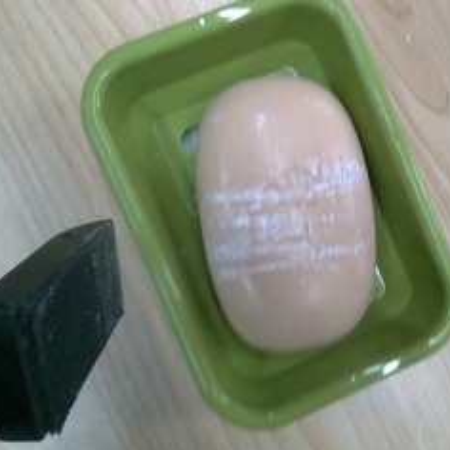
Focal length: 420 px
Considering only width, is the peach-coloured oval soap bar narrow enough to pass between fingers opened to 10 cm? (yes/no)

yes

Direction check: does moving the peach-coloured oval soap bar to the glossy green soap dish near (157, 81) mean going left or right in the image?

left

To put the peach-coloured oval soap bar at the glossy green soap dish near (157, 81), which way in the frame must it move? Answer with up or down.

up

